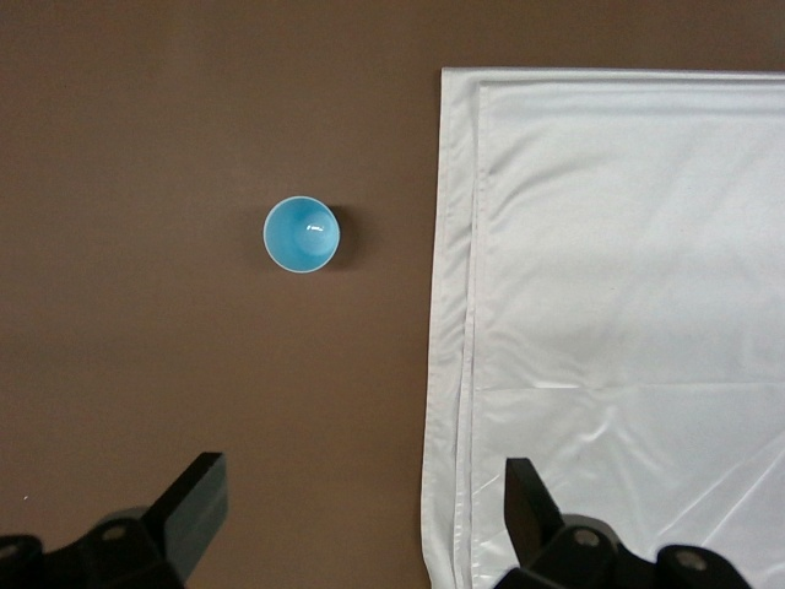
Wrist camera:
### Using the camera on my hand, how far up or down is the blue cup from where I point?
The blue cup is 0.105 meters up.

### For alignment with the blue cup, what lateral step should the arm take?
My estimate is 0.100 meters to the left.

### depth from camera for the blue cup
Roughly 0.556 meters from the viewpoint.

